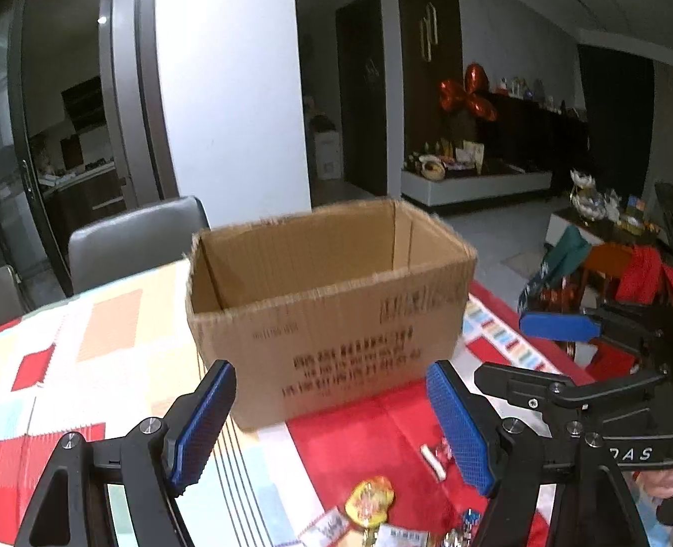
Prompt: Range to point (x=466, y=162)? (in cm) A rough figure will do.
Response: 236 centimetres

Prompt: Range to point (x=408, y=489)? (in cm) A rough figure will do.
Response: 21 centimetres

Prompt: Range to point (x=88, y=384)? (in cm) A rough figure will do.
Response: 30 centimetres

